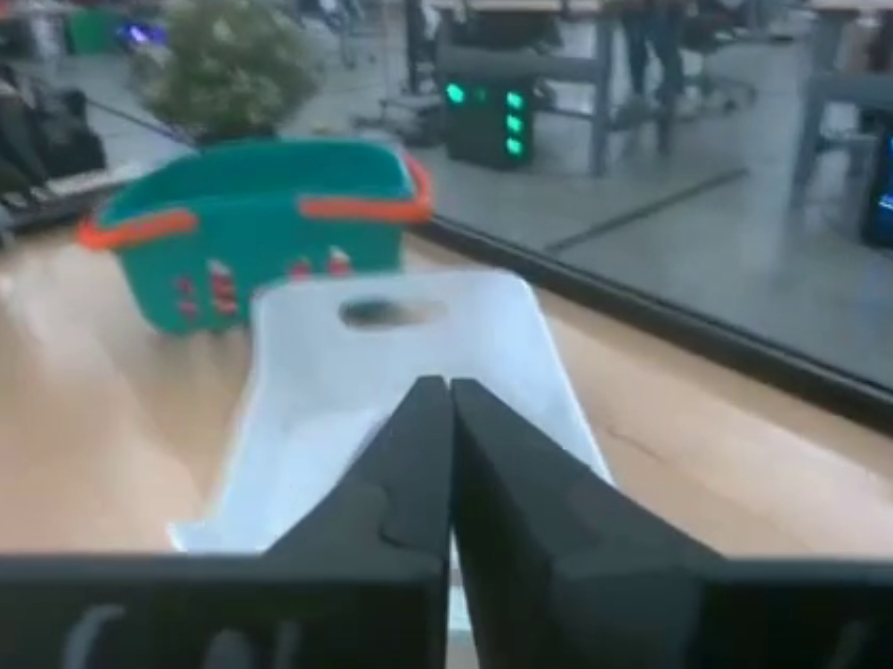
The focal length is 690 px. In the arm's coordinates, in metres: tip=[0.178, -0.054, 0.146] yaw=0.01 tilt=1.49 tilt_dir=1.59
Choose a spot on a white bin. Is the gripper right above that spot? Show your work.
White bin: at (393, 365)
Spot straight below the gripper: below the image
Offset right in the image ≈ -0.025 m
Offset up in the image ≈ 0.243 m
Image right, in the arm's axes = (cos(yaw), sin(yaw)) = (cos(0.01), sin(0.01)) = (1.000, 0.010)
Image up, in the arm's axes = (-sin(yaw), cos(yaw)) = (-0.010, 1.000)
Move = offset right × image right + offset up × image up = -0.025 × (1.000, 0.010) + 0.243 × (-0.010, 1.000) = (-0.027, 0.243) m
New position = tip + move = (0.178, -0.054) + (-0.027, 0.243) = (0.151, 0.189) m
Distance to move = √((-0.027)² + 0.243²) = 0.244 m
Lined up (within 0.02 m)? 0.244 ≥ 0.02, so no
